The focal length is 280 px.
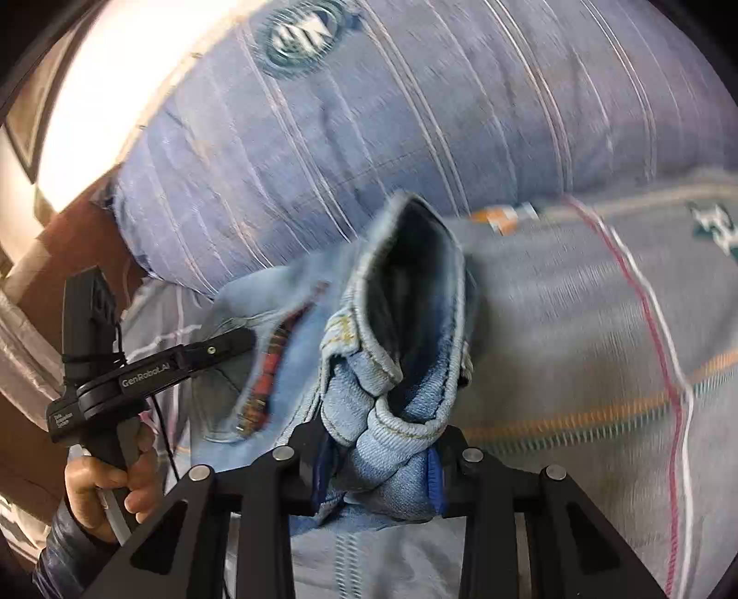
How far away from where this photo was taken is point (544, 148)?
256 millimetres

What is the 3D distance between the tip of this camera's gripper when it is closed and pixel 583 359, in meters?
0.142

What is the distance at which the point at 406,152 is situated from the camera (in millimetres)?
297

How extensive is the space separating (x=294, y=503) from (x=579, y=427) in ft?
0.524

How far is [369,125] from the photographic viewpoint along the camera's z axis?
0.924 feet

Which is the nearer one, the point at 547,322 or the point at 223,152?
the point at 547,322

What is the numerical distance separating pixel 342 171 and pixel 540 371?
1.031 feet

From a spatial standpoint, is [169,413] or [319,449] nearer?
[319,449]

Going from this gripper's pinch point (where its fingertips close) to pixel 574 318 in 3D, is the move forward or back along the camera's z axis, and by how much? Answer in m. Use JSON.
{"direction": "forward", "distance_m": 0.039}

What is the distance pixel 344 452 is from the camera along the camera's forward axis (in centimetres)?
9.1

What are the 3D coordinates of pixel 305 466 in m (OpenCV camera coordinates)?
(-0.020, 0.042, 0.074)

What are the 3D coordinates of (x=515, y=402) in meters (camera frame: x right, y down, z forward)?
(0.092, 0.051, 0.161)

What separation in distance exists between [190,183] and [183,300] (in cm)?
22.5

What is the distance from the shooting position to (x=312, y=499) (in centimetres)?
6.5

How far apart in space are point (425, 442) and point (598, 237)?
9.80 inches

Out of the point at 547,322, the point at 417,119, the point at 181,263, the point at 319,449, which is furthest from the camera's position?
the point at 181,263

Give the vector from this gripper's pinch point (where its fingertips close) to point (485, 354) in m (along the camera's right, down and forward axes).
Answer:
(0.080, -0.014, 0.062)

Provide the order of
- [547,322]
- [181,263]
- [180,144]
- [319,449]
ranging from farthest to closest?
[181,263] > [180,144] > [547,322] > [319,449]

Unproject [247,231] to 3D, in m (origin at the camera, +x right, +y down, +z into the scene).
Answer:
(-0.192, -0.142, 0.390)

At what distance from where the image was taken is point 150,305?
44.8 centimetres

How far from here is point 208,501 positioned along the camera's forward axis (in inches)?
2.16

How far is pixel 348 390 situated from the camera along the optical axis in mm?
88

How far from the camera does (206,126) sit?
295 millimetres

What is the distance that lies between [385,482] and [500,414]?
0.106 meters

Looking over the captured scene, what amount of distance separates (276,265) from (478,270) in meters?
0.311

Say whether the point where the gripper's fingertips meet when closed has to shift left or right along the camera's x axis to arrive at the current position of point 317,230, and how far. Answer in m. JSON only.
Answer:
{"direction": "left", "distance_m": 0.079}

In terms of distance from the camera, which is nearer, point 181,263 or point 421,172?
point 421,172
